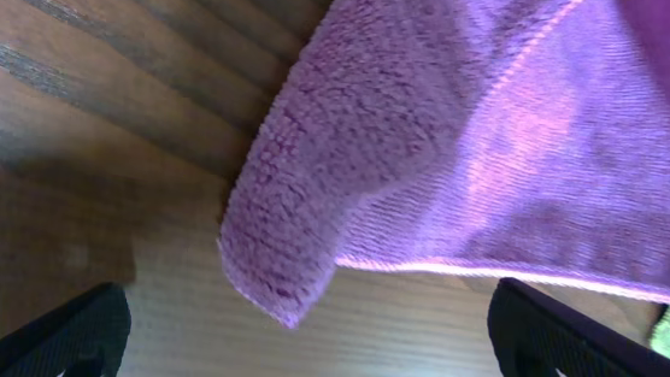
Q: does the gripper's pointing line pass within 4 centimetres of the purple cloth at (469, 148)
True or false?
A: false
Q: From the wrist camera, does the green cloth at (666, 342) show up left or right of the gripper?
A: right
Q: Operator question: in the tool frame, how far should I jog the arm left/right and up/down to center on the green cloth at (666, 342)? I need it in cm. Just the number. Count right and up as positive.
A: (25.9, -16.5)
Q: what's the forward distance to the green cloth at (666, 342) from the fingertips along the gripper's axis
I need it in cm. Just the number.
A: 12.1
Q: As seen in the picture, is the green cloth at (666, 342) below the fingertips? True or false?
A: true
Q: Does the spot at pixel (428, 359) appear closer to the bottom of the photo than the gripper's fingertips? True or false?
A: true
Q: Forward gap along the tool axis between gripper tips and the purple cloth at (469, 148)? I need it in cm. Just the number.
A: 6.6
